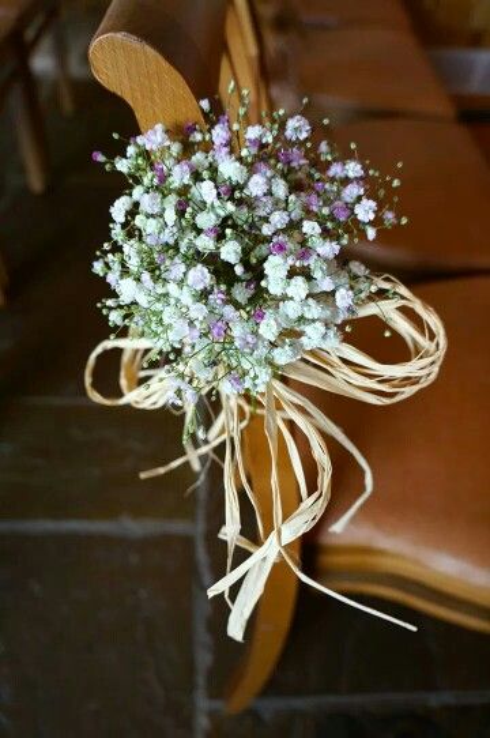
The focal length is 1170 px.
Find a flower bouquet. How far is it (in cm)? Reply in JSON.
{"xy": [253, 304], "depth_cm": 73.6}
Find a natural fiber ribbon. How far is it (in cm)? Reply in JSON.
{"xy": [278, 421], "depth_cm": 82.2}
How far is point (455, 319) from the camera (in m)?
1.03
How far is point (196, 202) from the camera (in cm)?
72.4
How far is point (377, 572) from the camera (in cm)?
92.0
